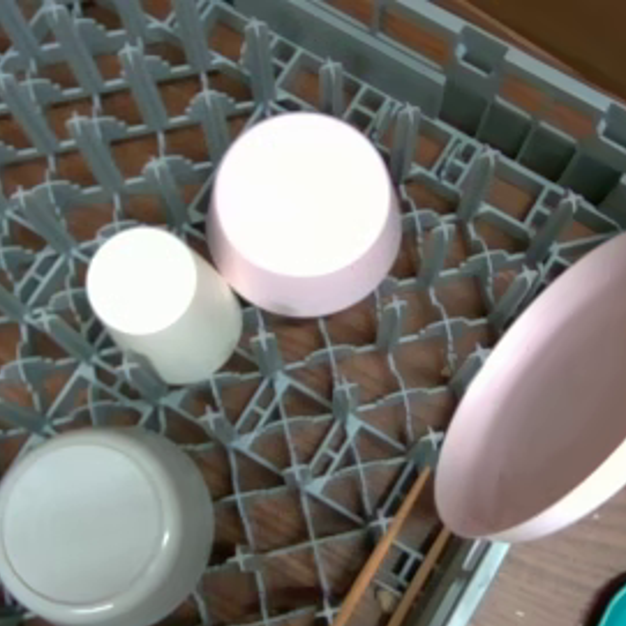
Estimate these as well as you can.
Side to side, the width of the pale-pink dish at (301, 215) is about 10.5 cm.
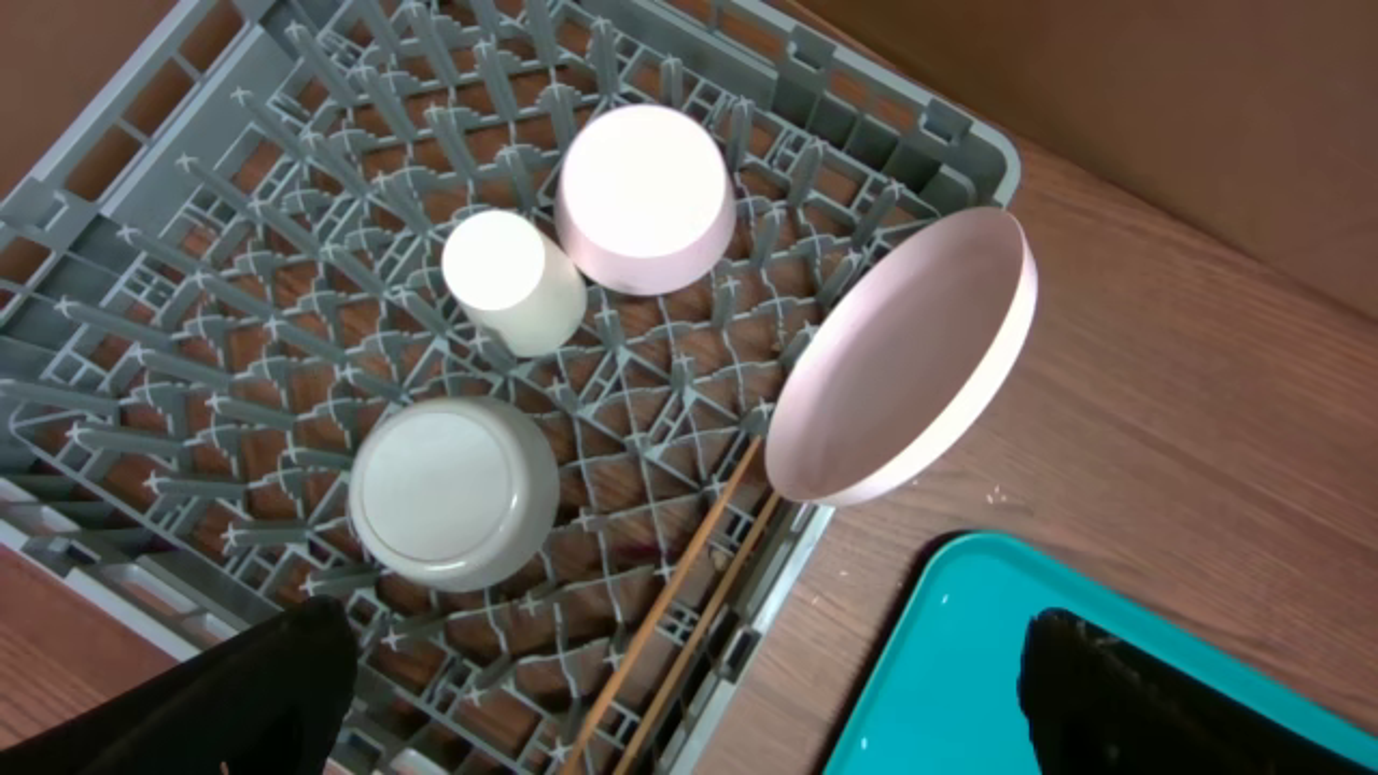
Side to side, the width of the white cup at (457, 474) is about 11.2 cm.
